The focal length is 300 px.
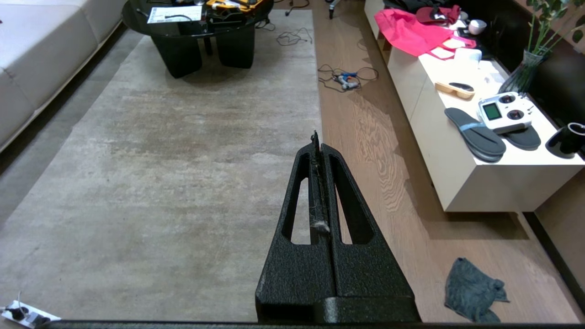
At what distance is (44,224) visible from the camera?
126.8 centimetres

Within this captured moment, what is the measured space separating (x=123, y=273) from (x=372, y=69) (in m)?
1.908

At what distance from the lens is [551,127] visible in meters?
1.087

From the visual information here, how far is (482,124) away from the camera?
1.047 meters

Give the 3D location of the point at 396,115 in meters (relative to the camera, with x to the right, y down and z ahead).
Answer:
(0.627, -0.339, 1.760)

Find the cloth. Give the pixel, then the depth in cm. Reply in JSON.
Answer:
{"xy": [473, 294], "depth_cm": 107.7}

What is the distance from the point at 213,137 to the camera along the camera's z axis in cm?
161.8

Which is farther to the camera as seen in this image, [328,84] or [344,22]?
[344,22]

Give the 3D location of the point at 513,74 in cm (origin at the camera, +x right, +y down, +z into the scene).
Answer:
(89.3, -39.2, 116.6)

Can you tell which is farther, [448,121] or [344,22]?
[344,22]

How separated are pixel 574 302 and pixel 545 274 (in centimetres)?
11.1

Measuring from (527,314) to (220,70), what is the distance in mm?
2072

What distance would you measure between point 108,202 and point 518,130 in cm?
171.3

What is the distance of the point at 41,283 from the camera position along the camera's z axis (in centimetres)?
110.7

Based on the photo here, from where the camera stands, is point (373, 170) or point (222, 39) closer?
point (373, 170)

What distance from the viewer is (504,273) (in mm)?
1139

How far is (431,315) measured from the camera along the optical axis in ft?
3.382

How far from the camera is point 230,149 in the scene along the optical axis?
61.54 inches
